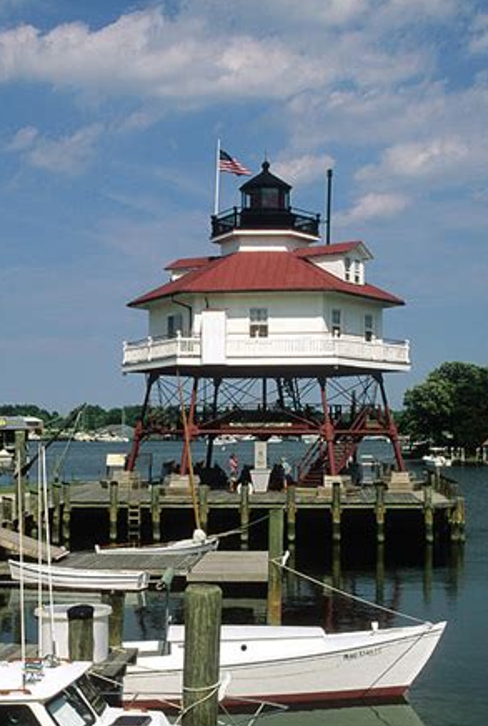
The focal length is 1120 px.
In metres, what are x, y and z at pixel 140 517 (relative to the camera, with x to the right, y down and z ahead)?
(-4.54, 6.78, 49.03)

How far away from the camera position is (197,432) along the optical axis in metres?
52.1

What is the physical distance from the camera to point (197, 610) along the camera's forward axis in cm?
1418

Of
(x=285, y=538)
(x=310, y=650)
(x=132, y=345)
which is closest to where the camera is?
(x=310, y=650)

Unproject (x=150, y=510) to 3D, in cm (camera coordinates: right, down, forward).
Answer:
(-402, 635, 4806)

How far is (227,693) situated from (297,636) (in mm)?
2188

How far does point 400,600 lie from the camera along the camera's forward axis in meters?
36.5

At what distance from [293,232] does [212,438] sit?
37.9ft

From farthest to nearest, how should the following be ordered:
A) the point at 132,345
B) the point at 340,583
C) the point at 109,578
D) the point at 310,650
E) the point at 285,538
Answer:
the point at 132,345 > the point at 285,538 > the point at 340,583 > the point at 109,578 > the point at 310,650

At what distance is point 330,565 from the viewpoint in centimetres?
4340

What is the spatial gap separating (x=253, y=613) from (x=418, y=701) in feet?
36.5

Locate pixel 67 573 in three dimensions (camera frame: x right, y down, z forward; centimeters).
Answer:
(-475, 567, 2987)

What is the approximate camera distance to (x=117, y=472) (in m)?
55.1

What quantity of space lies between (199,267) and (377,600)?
27.0m

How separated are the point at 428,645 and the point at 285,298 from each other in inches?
1262

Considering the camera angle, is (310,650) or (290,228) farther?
(290,228)

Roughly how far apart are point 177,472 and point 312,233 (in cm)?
1481

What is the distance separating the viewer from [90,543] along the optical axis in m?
48.0

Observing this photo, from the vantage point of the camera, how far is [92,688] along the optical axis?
16179 mm

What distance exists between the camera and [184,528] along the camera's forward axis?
162ft

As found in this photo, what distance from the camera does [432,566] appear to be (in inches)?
1716

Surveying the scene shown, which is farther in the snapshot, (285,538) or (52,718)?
(285,538)

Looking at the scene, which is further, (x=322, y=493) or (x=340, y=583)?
(x=322, y=493)
